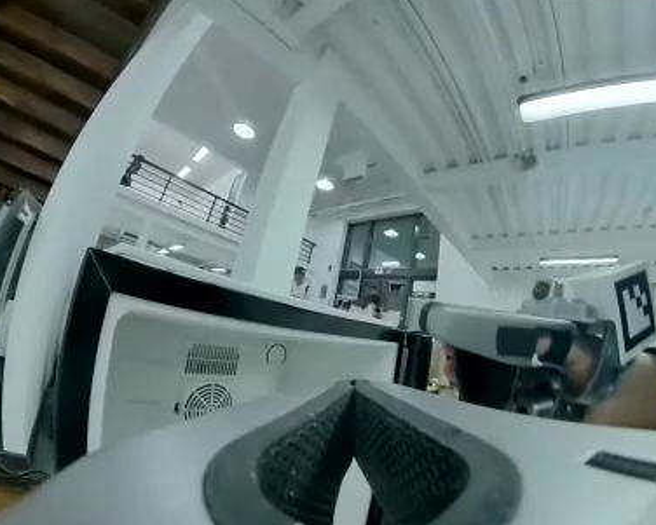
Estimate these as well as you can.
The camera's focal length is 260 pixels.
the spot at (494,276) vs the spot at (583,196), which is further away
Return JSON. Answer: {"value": "spot at (494,276)"}
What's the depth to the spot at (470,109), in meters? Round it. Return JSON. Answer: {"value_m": 1.7}
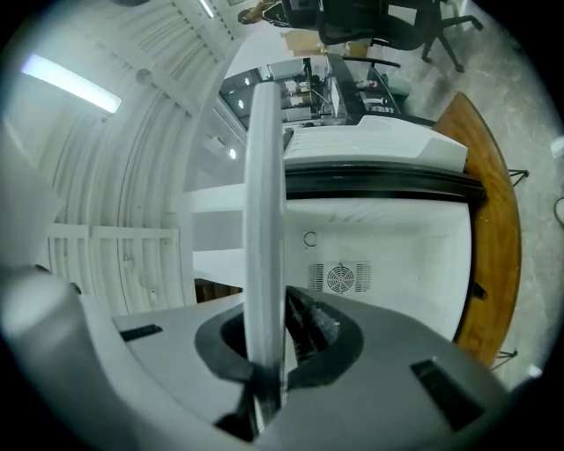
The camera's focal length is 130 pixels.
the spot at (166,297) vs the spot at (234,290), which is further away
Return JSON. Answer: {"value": "spot at (234,290)"}
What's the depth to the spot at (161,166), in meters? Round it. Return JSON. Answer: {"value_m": 1.3}
